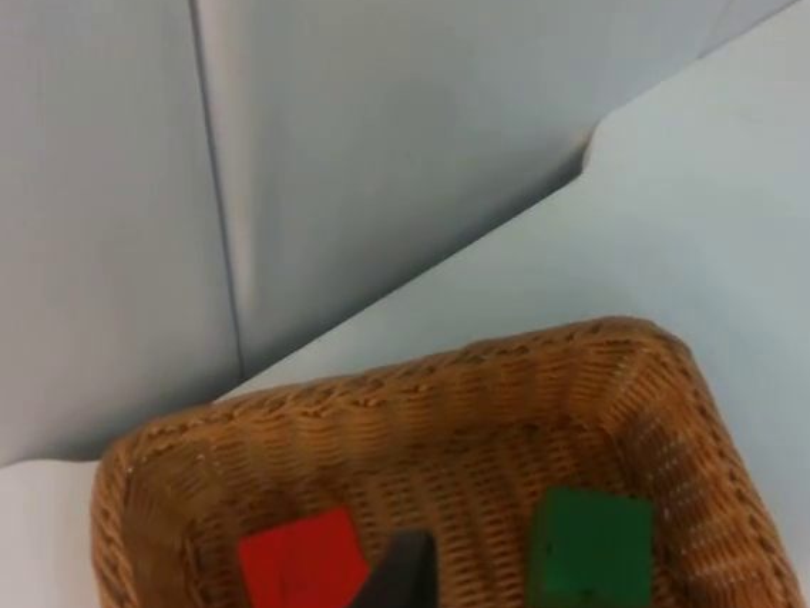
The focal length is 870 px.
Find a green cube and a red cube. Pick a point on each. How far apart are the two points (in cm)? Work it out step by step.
Green cube: at (590, 546), depth ≈ 39.2 cm
Red cube: at (305, 567), depth ≈ 36.7 cm
Gap across the image ≈ 12.3 cm
Depth gap = 39.2 - 36.7 = 2.5 cm
Total distance = √(gap across the image² + depth gap²) = √(12.3² + 2.5²) = 12.6 cm
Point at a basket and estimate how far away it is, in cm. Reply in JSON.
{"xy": [447, 444], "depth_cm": 45.3}
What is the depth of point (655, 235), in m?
0.561
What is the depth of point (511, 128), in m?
0.518
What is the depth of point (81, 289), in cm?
35.9
